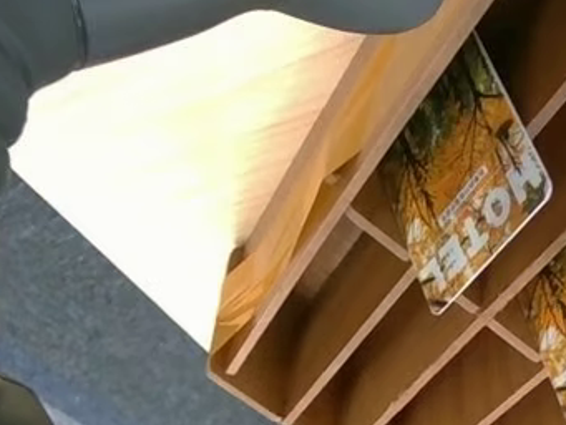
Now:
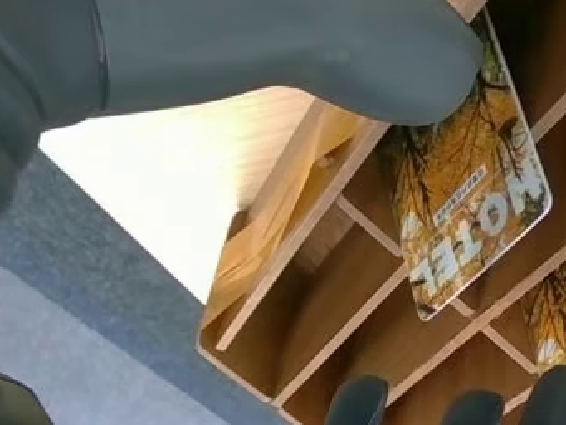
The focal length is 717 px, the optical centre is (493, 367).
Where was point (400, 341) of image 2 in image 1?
[406, 347]
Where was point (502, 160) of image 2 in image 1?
[501, 158]
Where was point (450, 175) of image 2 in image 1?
[452, 179]
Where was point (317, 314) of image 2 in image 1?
[323, 333]
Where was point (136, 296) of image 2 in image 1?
[104, 371]
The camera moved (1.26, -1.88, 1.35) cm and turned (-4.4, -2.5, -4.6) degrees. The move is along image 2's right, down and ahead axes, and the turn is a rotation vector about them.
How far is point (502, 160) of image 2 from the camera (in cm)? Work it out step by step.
Same point in image 1: (501, 158)
Lens distortion: small
Corrected for the turn = (501, 158) rotated by (4.4, 2.5, 4.6) degrees = (552, 99)
Parallax in y = 99 - 160 = -61 px
Pixels from centre = 99 - 367 = -268 px
Depth = (focal length * move down - pixels from centre * move ahead) / parallax = (717 * (-1.88) - (-268) * 1.35) / (-61) = (-1347.96 - (-361.8)) / (-61) = -986.16 / (-61) = 16.2 cm
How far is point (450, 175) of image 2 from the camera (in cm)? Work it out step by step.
Same point in image 1: (452, 179)
Lens distortion: small
Corrected for the turn = (452, 179) rotated by (4.4, 2.5, 4.6) degrees = (500, 118)
Parallax in y = 118 - 175 = -57 px
Pixels from centre = 118 - 367 = -249 px
Depth = (focal length * move down - pixels from centre * move ahead) / parallax = (717 * (-1.88) - (-249) * 1.35) / (-57) = (-1347.96 - (-336.15)) / (-57) = -1011.81 / (-57) = 17.8 cm
